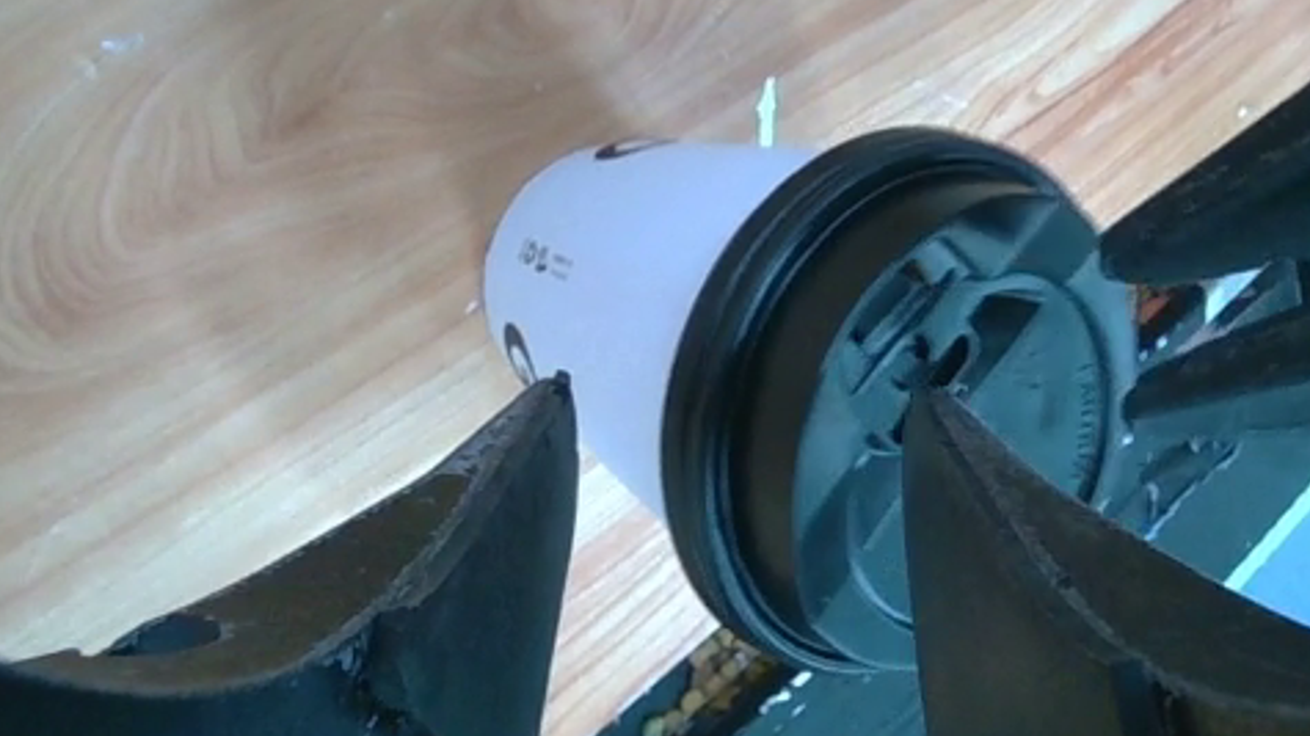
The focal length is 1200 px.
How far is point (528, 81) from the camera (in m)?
0.26
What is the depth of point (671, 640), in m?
0.31
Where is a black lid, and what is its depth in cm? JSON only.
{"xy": [911, 279], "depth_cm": 16.7}
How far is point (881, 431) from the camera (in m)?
0.17
